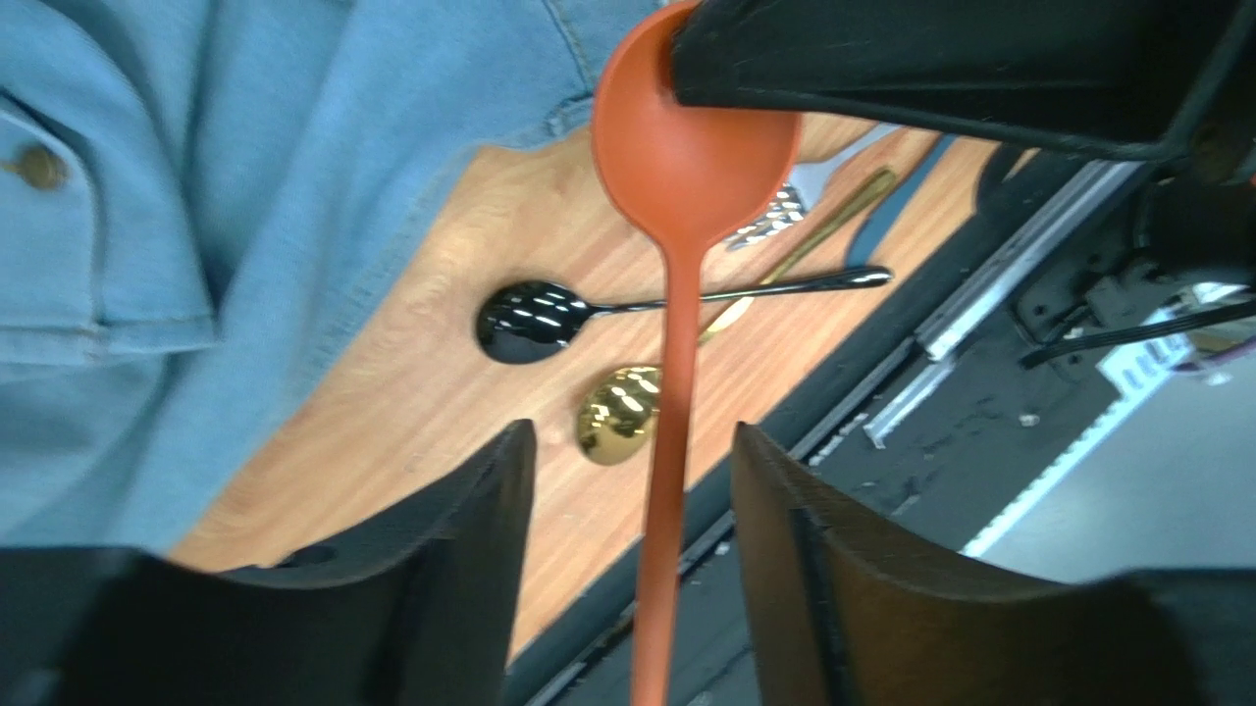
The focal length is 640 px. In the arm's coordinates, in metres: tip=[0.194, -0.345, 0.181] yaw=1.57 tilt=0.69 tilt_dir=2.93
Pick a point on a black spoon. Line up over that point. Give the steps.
Black spoon: pixel (534, 315)
Where the gripper would land: (633, 440)
Error right in the picture ≈ -0.021 m
Error up in the picture ≈ 0.009 m
Picture right, in the arm's axes = (cos(yaw), sin(yaw)) = (cos(1.57), sin(1.57)) = (0.001, 1.000)
Picture up, in the arm's axes = (-sin(yaw), cos(yaw)) = (-1.000, 0.001)
Move = error right × picture right + error up × picture up = -0.021 × (0.001, 1.000) + 0.009 × (-1.000, 0.001) = (-0.009, -0.021) m
Target = tip + move = (0.194, -0.345) + (-0.009, -0.021) = (0.185, -0.366) m
Length of the move = √((-0.009)² + (-0.021)²) = 0.023 m
Already lined up (within 0.02 m)? 0.023 ≥ 0.02, so no
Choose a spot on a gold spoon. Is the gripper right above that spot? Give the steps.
Gold spoon: pixel (616, 415)
Where the gripper would land: (633, 440)
Error right in the picture ≈ 0.017 m, after correcting for the viewing angle (in raw pixels, the point is left of the landing spot)
Error up in the picture ≈ -0.039 m, after correcting for the viewing angle (in raw pixels, the point is above the landing spot)
Picture right, in the arm's axes = (cos(yaw), sin(yaw)) = (cos(1.57), sin(1.57)) = (0.001, 1.000)
Picture up, in the arm's axes = (-sin(yaw), cos(yaw)) = (-1.000, 0.001)
Move = error right × picture right + error up × picture up = 0.017 × (0.001, 1.000) + (-0.039) × (-1.000, 0.001) = (0.039, 0.017) m
Target = tip + move = (0.194, -0.345) + (0.039, 0.017) = (0.233, -0.328) m
Length of the move = √(0.039² + 0.017²) = 0.043 m
Lined up (within 0.02 m)? 0.043 ≥ 0.02, so no
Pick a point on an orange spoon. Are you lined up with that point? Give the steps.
Orange spoon: pixel (695, 163)
Where the gripper would land: (633, 440)
Error right in the picture ≈ 0.009 m
Error up in the picture ≈ 0.061 m
Picture right, in the arm's axes = (cos(yaw), sin(yaw)) = (cos(1.57), sin(1.57)) = (0.001, 1.000)
Picture up, in the arm's axes = (-sin(yaw), cos(yaw)) = (-1.000, 0.001)
Move = error right × picture right + error up × picture up = 0.009 × (0.001, 1.000) + 0.061 × (-1.000, 0.001) = (-0.061, 0.009) m
Target = tip + move = (0.194, -0.345) + (-0.061, 0.009) = (0.133, -0.336) m
Length of the move = √((-0.061)² + 0.009²) = 0.062 m
Lined up (within 0.02 m)? 0.062 ≥ 0.02, so no
